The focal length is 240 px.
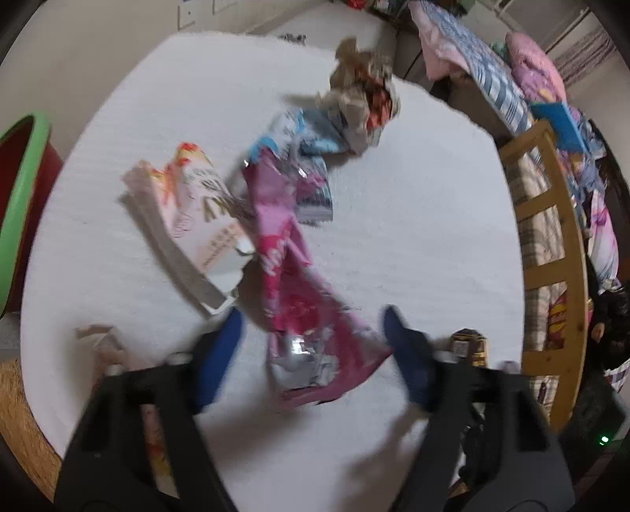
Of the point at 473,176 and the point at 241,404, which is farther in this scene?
the point at 473,176

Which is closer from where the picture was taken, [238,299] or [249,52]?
[238,299]

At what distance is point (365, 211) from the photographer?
188 mm

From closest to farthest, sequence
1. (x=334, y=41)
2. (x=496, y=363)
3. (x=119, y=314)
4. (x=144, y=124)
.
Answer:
(x=119, y=314)
(x=144, y=124)
(x=496, y=363)
(x=334, y=41)

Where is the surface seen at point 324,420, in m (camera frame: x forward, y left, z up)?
(0.135, -0.007, -0.118)

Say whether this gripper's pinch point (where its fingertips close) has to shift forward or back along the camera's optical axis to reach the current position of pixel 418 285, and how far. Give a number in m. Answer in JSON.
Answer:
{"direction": "forward", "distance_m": 0.053}

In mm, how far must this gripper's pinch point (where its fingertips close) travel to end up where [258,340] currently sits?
42

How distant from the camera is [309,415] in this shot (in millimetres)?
134

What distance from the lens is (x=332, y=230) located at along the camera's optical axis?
17.5 cm

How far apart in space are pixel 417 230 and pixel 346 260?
0.252 ft

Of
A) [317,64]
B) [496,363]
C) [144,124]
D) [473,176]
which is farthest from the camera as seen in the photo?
[473,176]

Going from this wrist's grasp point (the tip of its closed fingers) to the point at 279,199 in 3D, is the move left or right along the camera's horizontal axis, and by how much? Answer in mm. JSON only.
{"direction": "left", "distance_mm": 19}

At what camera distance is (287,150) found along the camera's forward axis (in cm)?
14.6

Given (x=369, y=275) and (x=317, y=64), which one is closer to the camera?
(x=369, y=275)

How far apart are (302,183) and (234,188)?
0.163 feet

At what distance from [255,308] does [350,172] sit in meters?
0.13

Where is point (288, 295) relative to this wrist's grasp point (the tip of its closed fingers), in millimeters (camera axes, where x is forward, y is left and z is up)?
(4, 14, 8)

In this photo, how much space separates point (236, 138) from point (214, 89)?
7.3 cm

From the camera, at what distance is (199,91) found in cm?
17.8

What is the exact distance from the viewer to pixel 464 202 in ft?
0.76

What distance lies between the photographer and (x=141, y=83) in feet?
0.54

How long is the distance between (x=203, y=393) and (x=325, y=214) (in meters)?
0.13

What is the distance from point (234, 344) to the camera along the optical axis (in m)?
0.10

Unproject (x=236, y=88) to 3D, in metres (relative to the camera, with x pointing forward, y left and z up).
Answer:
(0.190, 0.075, 0.155)

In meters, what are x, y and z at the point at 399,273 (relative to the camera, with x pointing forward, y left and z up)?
(0.181, -0.067, -0.020)

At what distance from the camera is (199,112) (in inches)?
6.79
